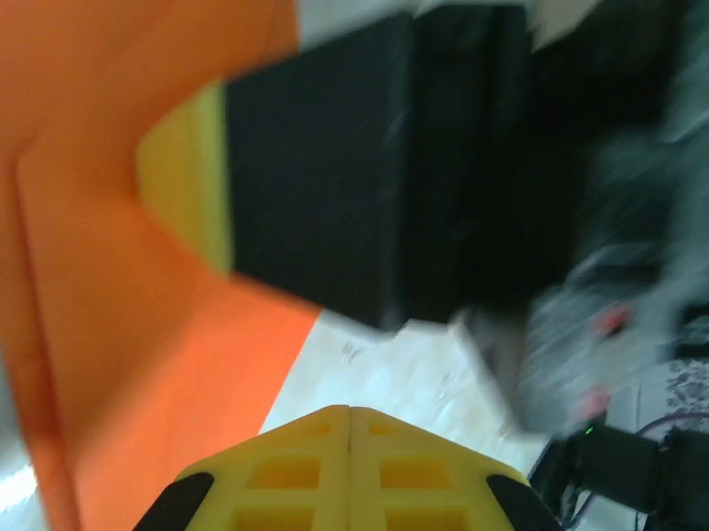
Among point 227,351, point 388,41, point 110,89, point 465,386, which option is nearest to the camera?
point 388,41

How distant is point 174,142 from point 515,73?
6.3cm

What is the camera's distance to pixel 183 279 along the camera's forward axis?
11.7 cm

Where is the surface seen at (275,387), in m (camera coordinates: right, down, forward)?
(-0.024, 0.039, 0.145)

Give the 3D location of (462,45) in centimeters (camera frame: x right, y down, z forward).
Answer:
(1.9, -3.7, 7.1)

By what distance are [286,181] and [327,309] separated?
24 mm

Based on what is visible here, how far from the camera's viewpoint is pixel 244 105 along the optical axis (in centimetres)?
7.3

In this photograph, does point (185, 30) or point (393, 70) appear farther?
point (185, 30)

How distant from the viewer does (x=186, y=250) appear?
11.7cm

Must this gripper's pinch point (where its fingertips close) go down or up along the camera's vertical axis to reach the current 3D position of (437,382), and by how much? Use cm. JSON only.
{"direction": "down", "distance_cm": 2.3}

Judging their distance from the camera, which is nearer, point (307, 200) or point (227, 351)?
point (307, 200)

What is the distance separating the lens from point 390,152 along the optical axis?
0.237 feet

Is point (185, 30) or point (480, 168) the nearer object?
point (480, 168)

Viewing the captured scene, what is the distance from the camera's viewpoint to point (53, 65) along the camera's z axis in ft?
0.298

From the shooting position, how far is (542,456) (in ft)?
1.176

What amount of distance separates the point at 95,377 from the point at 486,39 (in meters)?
0.110

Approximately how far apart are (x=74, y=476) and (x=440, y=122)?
114mm

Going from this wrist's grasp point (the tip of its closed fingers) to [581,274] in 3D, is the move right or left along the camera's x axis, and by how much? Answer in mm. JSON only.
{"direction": "right", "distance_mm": 30}

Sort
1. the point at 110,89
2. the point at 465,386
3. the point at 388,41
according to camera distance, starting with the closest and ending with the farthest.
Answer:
the point at 388,41
the point at 110,89
the point at 465,386

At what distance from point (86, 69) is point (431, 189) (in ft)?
0.265

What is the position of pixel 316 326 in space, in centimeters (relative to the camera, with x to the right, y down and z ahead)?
(-1.1, 2.1, 15.6)

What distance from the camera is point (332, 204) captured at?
7.5 cm

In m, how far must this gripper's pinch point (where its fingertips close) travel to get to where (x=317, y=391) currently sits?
0.068

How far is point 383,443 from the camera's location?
0.243ft

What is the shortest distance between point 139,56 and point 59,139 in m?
0.028

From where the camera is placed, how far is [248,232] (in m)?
0.079

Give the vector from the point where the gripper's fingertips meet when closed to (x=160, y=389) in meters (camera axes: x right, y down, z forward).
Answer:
(-0.051, -0.002, 0.022)
